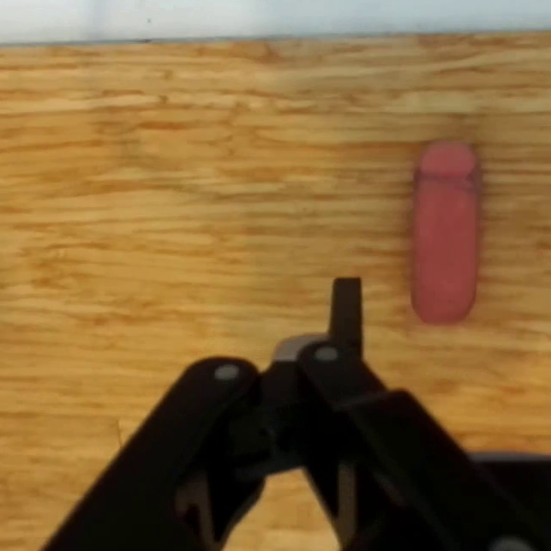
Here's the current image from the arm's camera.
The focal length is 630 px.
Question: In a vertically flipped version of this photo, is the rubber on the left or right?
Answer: right

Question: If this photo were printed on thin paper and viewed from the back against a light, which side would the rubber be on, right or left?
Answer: left

